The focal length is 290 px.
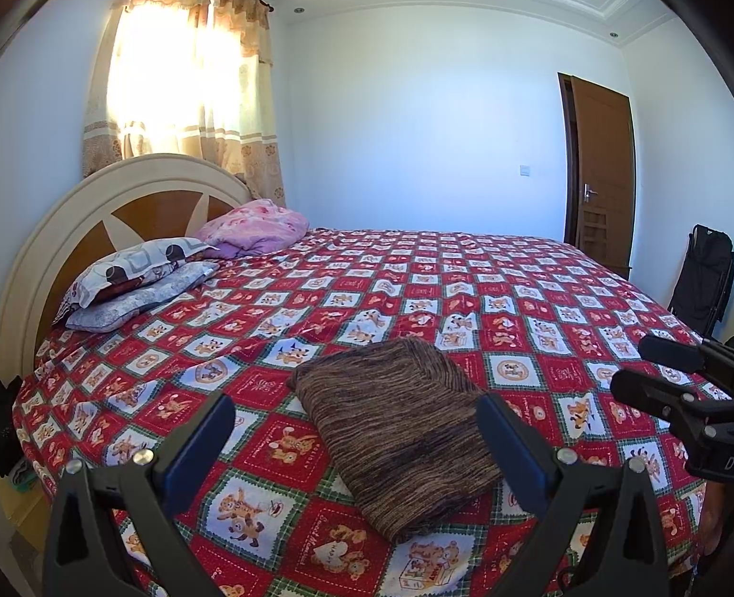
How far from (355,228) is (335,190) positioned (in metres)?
0.39

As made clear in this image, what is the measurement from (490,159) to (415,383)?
93.77 inches

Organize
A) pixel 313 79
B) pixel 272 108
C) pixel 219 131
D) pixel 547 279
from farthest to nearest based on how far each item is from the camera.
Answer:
1. pixel 313 79
2. pixel 272 108
3. pixel 219 131
4. pixel 547 279

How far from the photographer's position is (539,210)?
2.14 meters

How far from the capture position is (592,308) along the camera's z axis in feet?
1.91

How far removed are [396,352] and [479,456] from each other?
0.628ft

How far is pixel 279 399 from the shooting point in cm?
35.2

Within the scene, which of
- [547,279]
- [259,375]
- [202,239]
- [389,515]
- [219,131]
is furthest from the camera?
[219,131]

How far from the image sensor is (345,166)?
2.35 meters

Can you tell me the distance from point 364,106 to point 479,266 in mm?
2021

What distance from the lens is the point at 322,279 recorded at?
2.634 ft

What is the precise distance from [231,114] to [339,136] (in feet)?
3.47

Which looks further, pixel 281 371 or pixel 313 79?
pixel 313 79

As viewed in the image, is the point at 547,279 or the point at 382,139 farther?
the point at 382,139

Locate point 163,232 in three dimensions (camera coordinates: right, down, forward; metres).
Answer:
(-0.922, -0.312, 1.065)

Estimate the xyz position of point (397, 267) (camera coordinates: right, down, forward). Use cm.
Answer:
(9.8, -10.0, 92.8)

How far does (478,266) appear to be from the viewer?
912mm

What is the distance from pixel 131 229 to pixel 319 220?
1799 mm

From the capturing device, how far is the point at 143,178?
0.90 m

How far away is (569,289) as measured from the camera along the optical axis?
2.283 feet

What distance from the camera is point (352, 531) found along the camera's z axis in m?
0.19

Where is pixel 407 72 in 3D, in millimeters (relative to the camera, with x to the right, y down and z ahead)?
(375, -1967, 1945)
